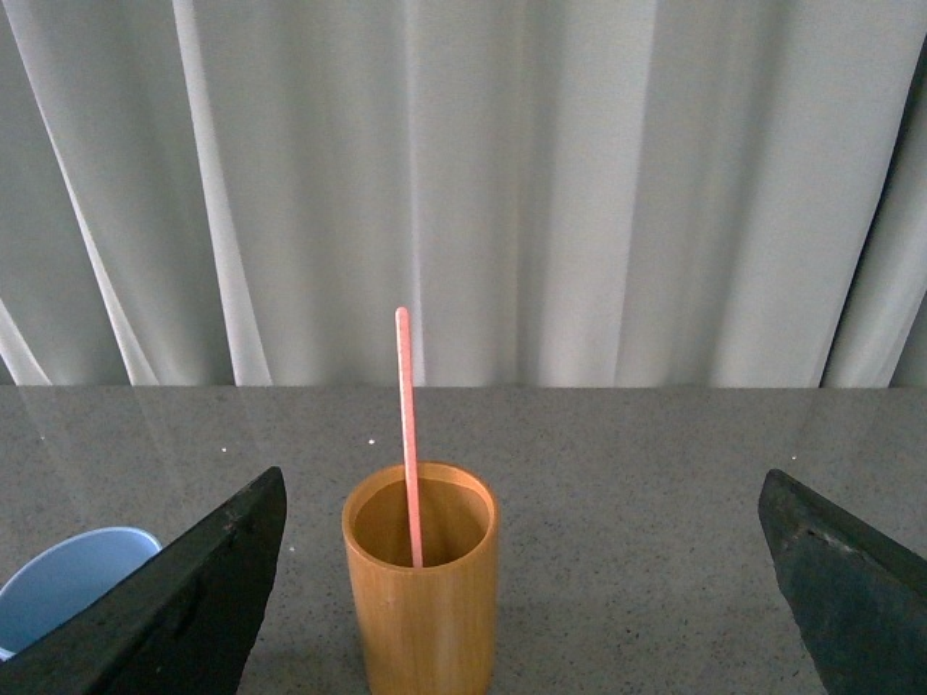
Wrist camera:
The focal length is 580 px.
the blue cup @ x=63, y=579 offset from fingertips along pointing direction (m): 0.13
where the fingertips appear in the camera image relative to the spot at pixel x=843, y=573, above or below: above
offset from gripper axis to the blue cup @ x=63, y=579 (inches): left 9, down 8
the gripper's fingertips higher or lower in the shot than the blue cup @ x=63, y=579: higher
